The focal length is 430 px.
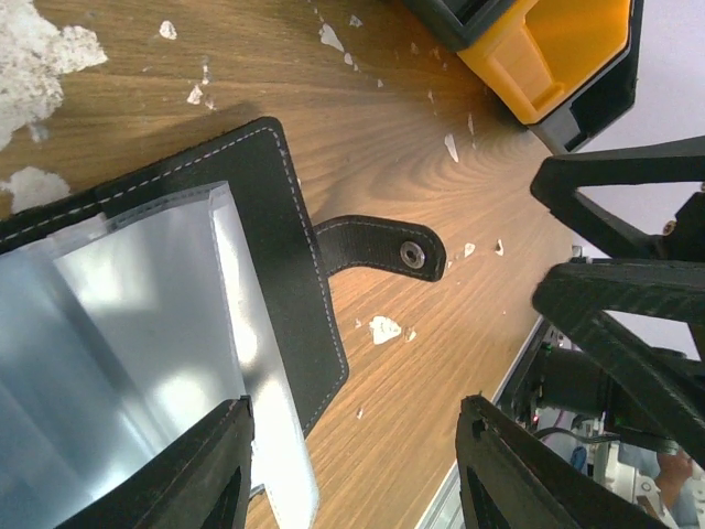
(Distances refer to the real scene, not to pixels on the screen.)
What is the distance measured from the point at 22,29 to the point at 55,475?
0.090 meters

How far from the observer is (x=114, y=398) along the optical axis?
0.096 metres

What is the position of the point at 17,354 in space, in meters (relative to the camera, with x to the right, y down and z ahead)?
(-0.065, 0.016, 0.083)

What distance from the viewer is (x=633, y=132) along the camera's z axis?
1.888 feet

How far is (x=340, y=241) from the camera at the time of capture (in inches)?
6.15

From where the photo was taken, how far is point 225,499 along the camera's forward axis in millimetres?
82

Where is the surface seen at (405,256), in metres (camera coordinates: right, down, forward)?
(0.018, -0.004, 0.141)

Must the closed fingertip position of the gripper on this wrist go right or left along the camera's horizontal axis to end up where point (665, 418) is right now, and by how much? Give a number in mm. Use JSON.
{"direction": "right", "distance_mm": 81}

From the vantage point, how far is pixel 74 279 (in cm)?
8.8

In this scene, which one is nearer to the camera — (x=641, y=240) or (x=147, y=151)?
(x=147, y=151)

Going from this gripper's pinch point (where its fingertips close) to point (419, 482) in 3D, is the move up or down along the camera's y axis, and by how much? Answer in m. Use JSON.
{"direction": "down", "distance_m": 0.091}

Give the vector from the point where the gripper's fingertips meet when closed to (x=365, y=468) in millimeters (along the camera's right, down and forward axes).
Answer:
(6, 60, 107)

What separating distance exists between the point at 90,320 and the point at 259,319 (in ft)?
0.115

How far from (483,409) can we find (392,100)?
6.00 inches

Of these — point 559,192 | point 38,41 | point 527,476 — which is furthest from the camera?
point 559,192

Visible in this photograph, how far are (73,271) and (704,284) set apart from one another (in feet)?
0.442

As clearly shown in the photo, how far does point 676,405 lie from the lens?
0.355 feet

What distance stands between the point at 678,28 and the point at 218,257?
2.180ft

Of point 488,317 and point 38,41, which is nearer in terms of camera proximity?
point 38,41

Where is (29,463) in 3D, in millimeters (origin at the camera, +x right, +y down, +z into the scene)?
(-64, 39, 86)

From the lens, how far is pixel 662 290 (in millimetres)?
96

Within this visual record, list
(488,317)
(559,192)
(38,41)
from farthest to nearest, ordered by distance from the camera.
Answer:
(488,317) → (559,192) → (38,41)

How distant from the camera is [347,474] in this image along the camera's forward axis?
7.48 inches

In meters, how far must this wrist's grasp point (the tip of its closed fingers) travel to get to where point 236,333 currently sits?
0.033

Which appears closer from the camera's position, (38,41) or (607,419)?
(38,41)

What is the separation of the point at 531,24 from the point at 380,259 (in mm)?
224

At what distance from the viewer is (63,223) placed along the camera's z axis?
0.287 ft
